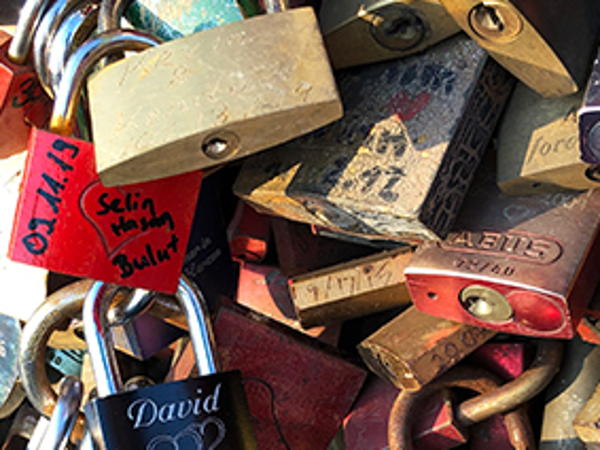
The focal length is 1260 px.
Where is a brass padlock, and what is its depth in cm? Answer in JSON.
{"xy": [386, 149], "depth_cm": 30.3}
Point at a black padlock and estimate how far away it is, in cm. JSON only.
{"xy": [174, 446], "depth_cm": 29.7}
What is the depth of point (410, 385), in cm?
32.9
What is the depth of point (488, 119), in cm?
30.6
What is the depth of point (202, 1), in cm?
29.5
